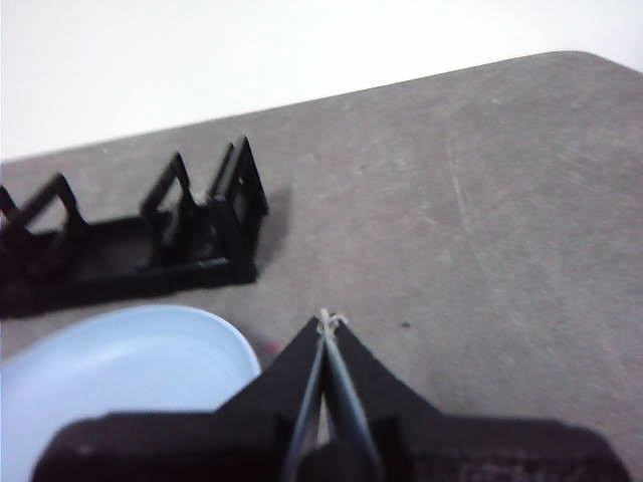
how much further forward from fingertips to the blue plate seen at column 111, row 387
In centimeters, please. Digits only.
13
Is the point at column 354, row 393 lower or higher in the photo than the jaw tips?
lower
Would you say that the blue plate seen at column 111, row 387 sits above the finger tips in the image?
no
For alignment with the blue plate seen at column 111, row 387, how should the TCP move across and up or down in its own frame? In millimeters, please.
141 left / 124 down
